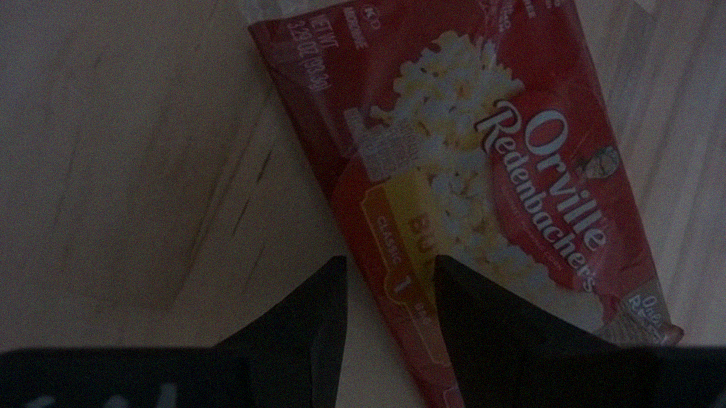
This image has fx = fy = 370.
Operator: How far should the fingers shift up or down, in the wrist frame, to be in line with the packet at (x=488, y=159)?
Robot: Offset is 30 mm up.
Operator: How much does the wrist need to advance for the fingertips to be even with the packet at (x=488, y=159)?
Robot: 15 mm or so.
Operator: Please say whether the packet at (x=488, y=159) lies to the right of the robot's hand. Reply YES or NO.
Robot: YES
